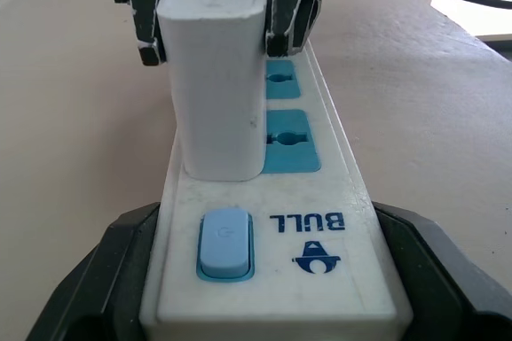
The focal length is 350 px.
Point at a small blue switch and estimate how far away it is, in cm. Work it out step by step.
Position in the image: (224, 259)
Edge pixels: (200, 244), (249, 244)
Apparent size = 249 − 200 = 49 px
Physical size ≈ 1.1 cm
Distance = focal length × physical size ÷ apparent size = 350 × 1.1 ÷ 49 = 7.9 cm
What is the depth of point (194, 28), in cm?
6.7
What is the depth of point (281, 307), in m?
0.072
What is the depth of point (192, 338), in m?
0.075
